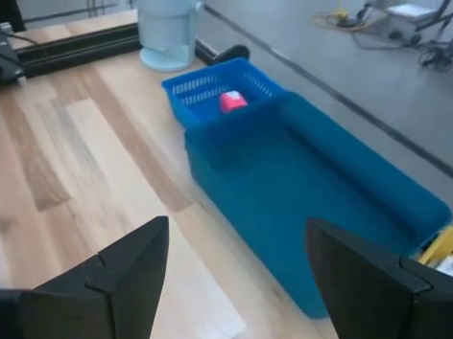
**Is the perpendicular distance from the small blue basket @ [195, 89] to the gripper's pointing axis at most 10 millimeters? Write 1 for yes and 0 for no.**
0

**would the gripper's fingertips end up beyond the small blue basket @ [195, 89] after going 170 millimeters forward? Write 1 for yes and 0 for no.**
0

